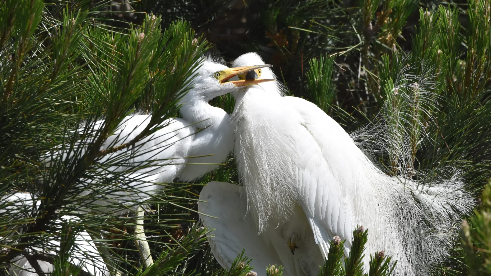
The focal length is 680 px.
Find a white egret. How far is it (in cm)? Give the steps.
Pixel: (321, 193)
Opposite edges: (235, 157), (453, 240)
Size in the image = sqrt((453 - 235)^2 + (240 - 157)^2) = 233 px
Real size ≈ 42.0 cm
Distance = focal length * real size / size in the image = 680 * 42.0 / 233 = 122.6 cm
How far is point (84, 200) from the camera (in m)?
0.844
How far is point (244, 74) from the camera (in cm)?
120.2
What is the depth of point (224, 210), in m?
1.246
